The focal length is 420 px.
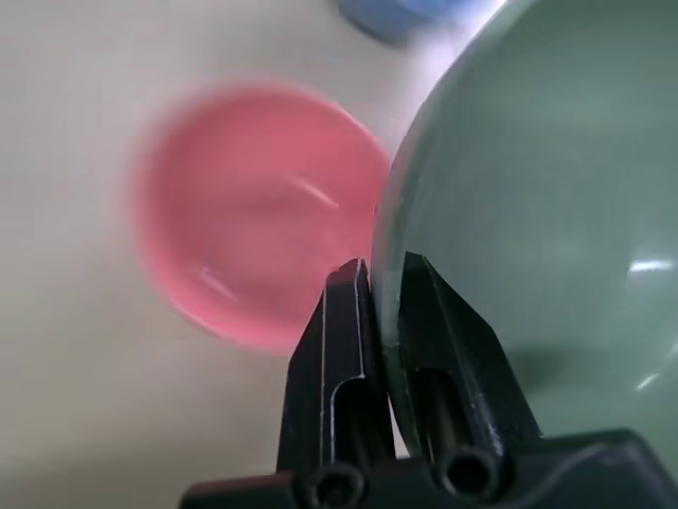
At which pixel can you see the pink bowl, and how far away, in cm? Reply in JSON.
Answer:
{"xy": [260, 212], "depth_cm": 22.1}

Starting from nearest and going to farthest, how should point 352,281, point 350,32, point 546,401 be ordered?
point 352,281 < point 546,401 < point 350,32

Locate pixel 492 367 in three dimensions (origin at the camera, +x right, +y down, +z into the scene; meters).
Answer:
(0.024, 0.017, 0.063)

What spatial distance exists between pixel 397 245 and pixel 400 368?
0.021 m

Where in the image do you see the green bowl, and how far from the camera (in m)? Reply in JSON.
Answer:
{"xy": [551, 191], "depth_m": 0.118}

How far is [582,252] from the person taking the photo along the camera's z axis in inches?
5.03

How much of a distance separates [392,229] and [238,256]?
150 mm

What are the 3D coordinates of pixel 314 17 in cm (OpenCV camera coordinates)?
(-1.3, -15.9, 27.9)

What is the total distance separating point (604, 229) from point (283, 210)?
15.1cm

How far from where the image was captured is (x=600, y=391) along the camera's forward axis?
136 mm

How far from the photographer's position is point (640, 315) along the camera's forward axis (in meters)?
0.136

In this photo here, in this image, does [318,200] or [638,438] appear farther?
[318,200]

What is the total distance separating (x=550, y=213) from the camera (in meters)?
0.121

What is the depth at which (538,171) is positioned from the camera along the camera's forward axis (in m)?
0.115

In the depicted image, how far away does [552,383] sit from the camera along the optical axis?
0.133m

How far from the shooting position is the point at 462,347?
0.214 ft

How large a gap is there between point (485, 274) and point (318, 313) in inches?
2.56

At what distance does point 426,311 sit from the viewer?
7.0 centimetres
